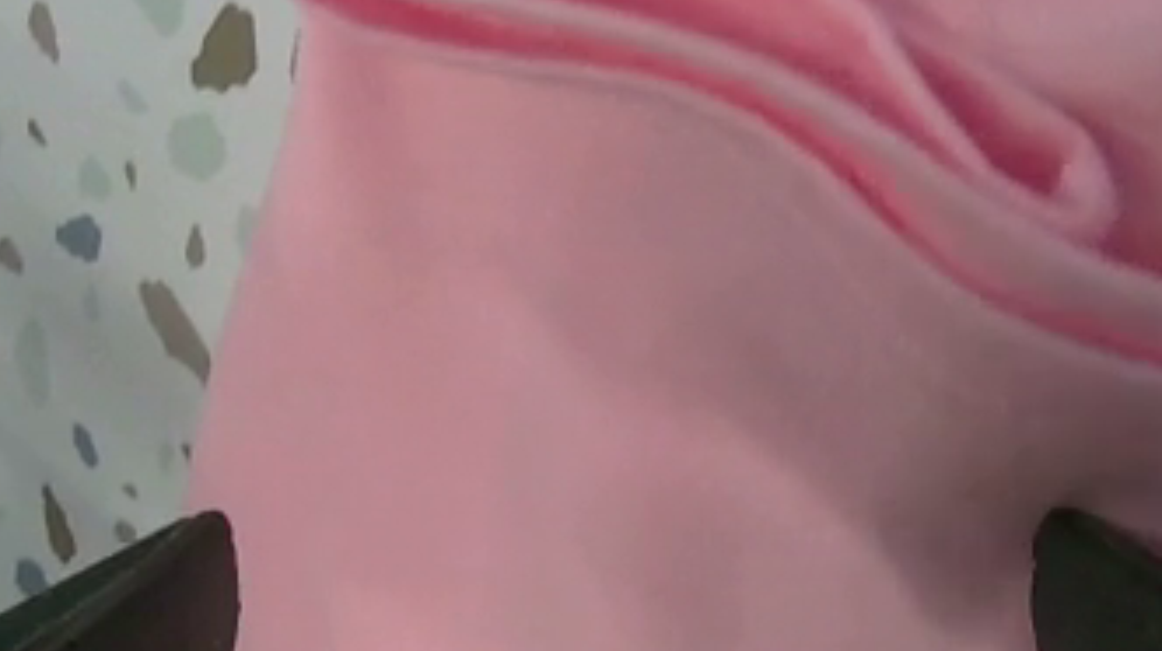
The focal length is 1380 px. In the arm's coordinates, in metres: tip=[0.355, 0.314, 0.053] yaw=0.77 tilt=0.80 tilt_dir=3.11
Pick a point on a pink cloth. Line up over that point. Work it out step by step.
Pink cloth: pixel (985, 26)
Going straight down, the gripper lands at: (741, 481)
Offset right in the image ≈ 0.028 m
Offset up in the image ≈ 0.055 m
Image right, in the arm's axes = (cos(yaw), sin(yaw)) = (cos(0.77), sin(0.77)) = (0.718, 0.696)
Image up, in the arm's axes = (-sin(yaw), cos(yaw)) = (-0.696, 0.718)
Move = offset right × image right + offset up × image up = 0.028 × (0.718, 0.696) + 0.055 × (-0.696, 0.718) = (-0.018, 0.059) m
Goal = tip + move = (0.355, 0.314) + (-0.018, 0.059) = (0.337, 0.373) m
Distance to move = √((-0.018)² + 0.059²) = 0.062 m
Lined up already (within 0.02 m)? 0.062 ≥ 0.02, so no
